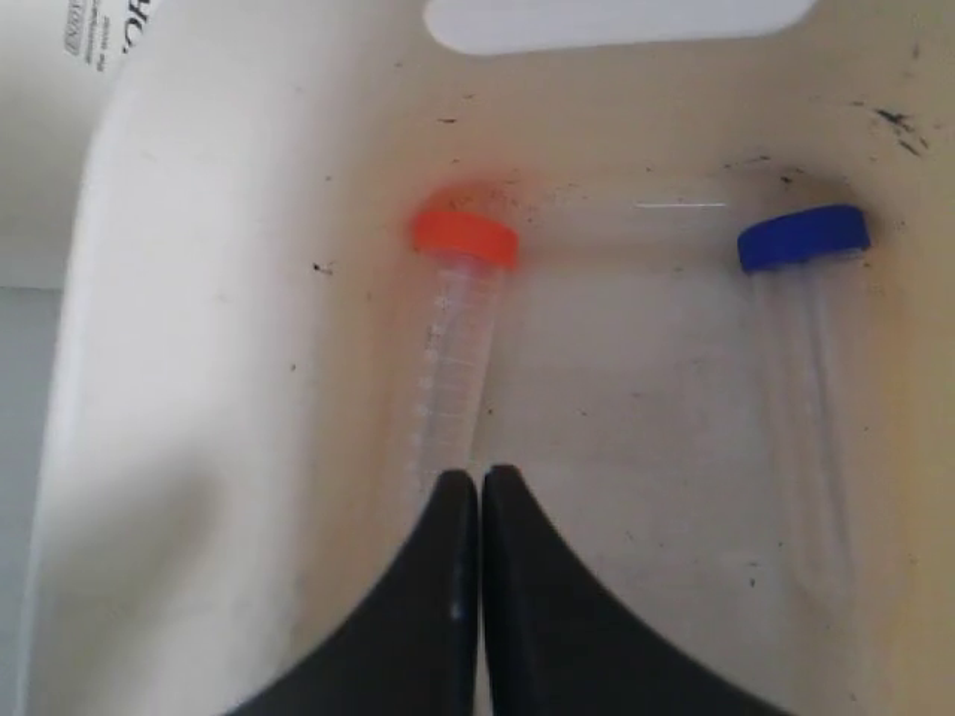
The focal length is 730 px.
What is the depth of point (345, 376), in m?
0.223
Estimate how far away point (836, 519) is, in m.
0.216
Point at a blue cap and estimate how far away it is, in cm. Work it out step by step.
Position in the image: (797, 237)
Opposite edges: (797, 211), (807, 260)
Apparent size = sqrt((807 - 797)^2 + (260 - 211)^2) = 50 px
Actual size ≈ 1.4 cm
Depth = focal length * actual size / apparent size = 730 * 1.4 / 50 = 20.4 cm
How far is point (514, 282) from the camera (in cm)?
25.1
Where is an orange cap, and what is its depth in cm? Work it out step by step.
Position in the image: (439, 230)
Opposite edges: (412, 224), (517, 246)
Apparent size = sqrt((517 - 412)^2 + (246 - 224)^2) = 107 px
Actual size ≈ 3.5 cm
Depth = focal length * actual size / apparent size = 730 * 3.5 / 107 = 23.9 cm
